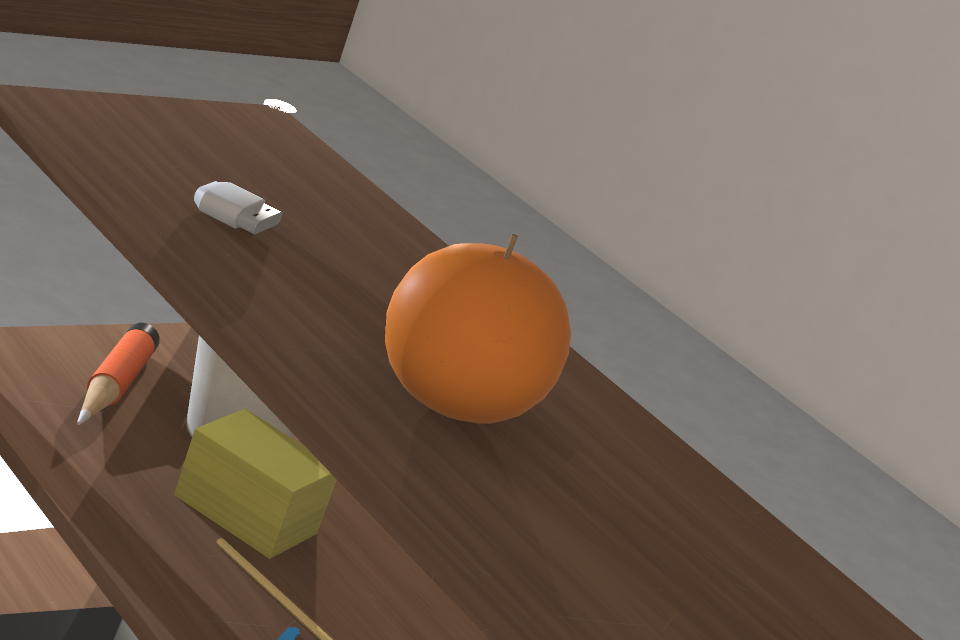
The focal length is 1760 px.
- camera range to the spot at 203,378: 903 mm.
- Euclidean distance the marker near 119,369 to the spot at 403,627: 213 mm.
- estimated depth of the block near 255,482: 839 mm.
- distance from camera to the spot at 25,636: 945 mm.
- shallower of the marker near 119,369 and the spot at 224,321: The spot at 224,321.
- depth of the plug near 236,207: 812 mm.
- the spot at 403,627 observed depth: 831 mm.
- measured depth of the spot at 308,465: 856 mm.
